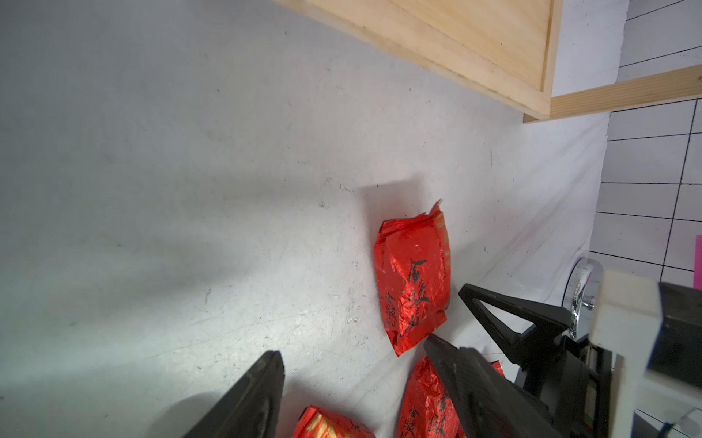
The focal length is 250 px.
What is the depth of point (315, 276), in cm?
14.6
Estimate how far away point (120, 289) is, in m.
0.10
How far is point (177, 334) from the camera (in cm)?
11.0
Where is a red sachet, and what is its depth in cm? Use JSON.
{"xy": [410, 250], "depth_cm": 15.7}
